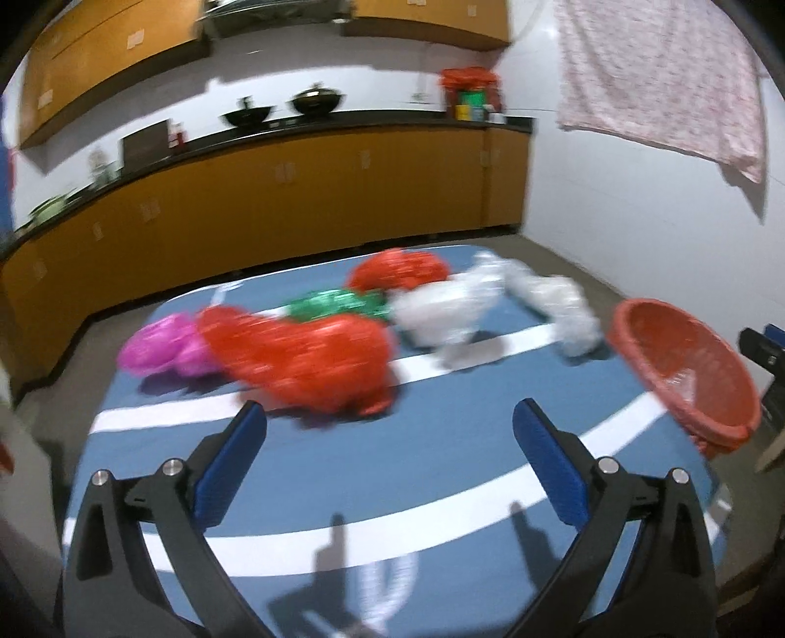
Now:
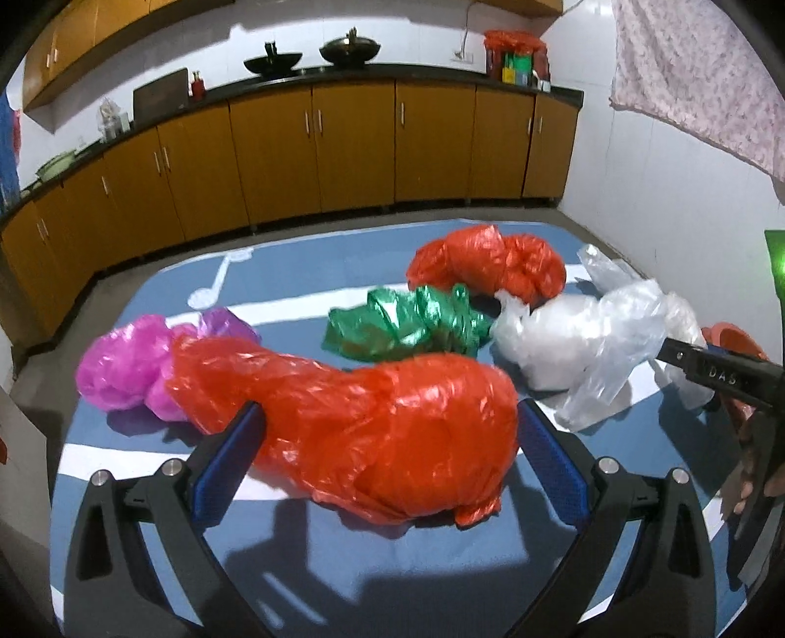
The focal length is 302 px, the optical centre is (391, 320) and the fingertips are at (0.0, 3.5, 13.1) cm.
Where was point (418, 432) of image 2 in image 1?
[320, 349]
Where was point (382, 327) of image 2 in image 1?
[313, 308]
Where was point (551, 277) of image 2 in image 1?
[436, 276]
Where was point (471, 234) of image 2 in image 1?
[383, 255]
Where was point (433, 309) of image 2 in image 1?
[345, 298]
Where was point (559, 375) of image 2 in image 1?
[431, 332]
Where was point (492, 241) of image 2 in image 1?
[395, 257]
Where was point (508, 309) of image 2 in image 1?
[397, 296]
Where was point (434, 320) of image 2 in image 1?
[345, 303]
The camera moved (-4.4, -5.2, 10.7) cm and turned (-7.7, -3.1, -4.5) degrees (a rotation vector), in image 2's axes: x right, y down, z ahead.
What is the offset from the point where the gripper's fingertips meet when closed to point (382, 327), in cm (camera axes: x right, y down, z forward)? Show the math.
Match in image 1: (313, 308)
Lens distortion: small
Without the rotation = (313, 308) rotated by (7.7, 3.1, 4.5) degrees = (332, 262)
Parallax in y = 262 − 327 = -65 px
Pixels from centre = 262 − 320 = -58 px
Depth = (focal length × move down − pixels from centre × move ahead) / parallax = (302 × (-5.2) − (-58) × 10.7) / (-65) = (-1570.4 − (-620.6)) / (-65) = -949.8 / (-65) = 14.6 cm
Right of the camera = (x − centre x) × depth / focal length = (382 − 391) × 14.6 / 302 = -0.4 cm
Down from the camera = (y − centre y) × depth / focal length = (327 − 320) × 14.6 / 302 = 0.3 cm
Offset = (right, down, depth) − fingertips = (-0.4, 0.3, 14.6) − (0.0, 3.5, 13.1) = (-0.4, -3.2, 1.5) cm
If I closed now, would that point be between the fingertips? no
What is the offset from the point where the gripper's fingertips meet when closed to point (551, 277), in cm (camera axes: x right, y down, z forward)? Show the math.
Match in image 1: (436, 276)
Lens distortion: too large to triangulate
Estimated depth ≈ 19.8 cm
Right of the camera ≈ 11.8 cm
Down from the camera ≈ -3.2 cm
Offset = (right, down, depth) − fingertips = (11.8, -3.2, 19.8) − (0.0, 3.5, 13.1) = (11.8, -6.7, 6.7) cm
If I closed now, would that point be between the fingertips? no
